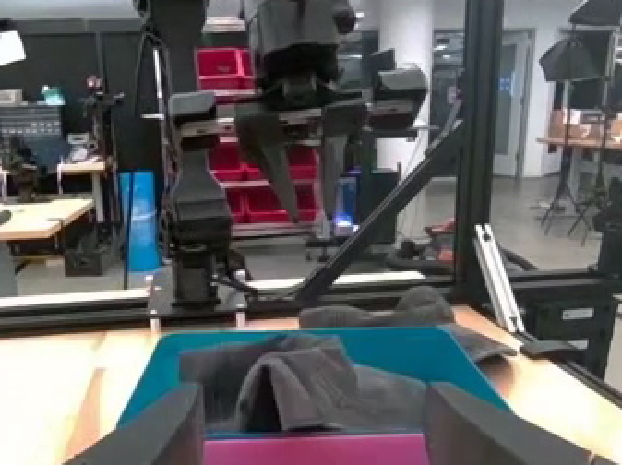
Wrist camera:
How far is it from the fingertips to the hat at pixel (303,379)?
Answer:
Roughly 27.3 centimeters.
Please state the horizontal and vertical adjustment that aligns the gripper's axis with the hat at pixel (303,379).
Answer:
1.4 centimeters right / 11.5 centimeters down.
